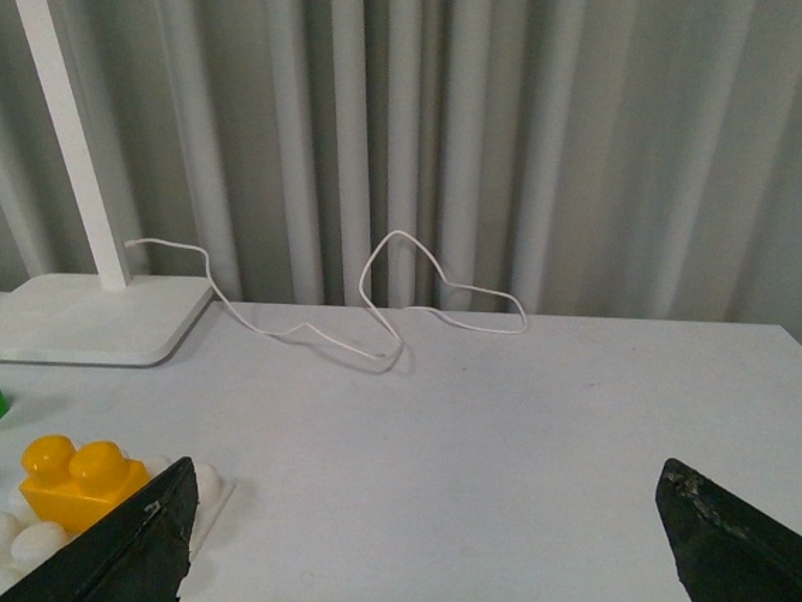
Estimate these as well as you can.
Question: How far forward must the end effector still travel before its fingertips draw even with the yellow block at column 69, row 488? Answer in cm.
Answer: 14.4

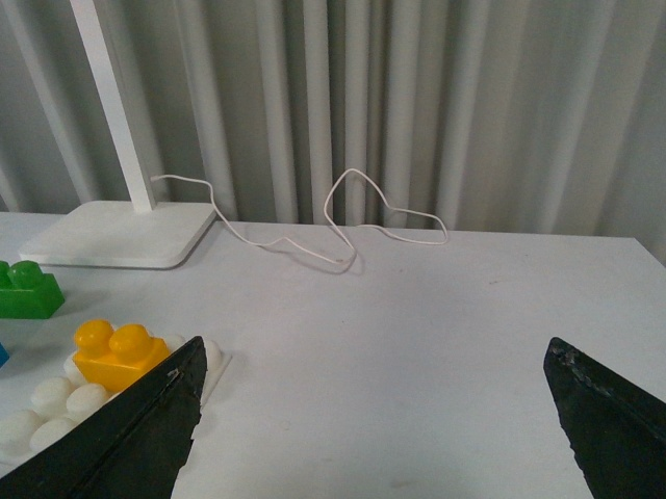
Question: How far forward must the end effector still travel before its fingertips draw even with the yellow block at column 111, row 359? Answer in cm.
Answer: 14.3

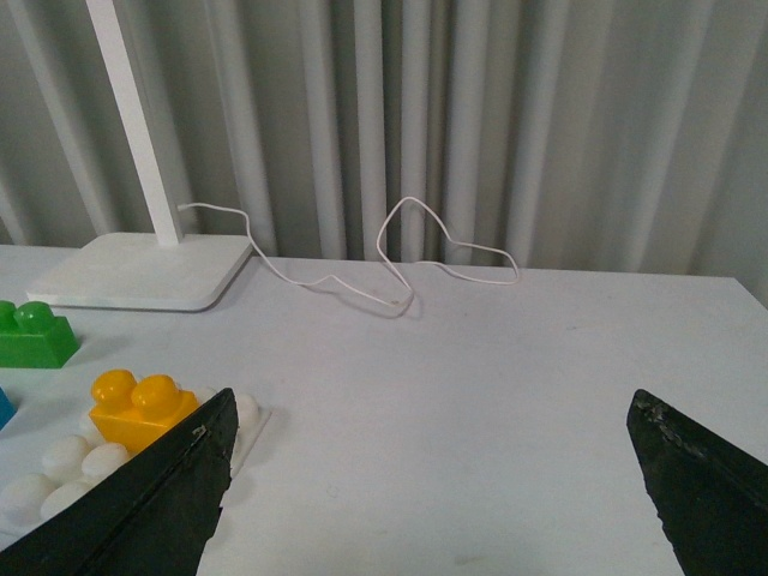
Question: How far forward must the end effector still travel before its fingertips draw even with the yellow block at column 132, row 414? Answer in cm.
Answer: 14.5

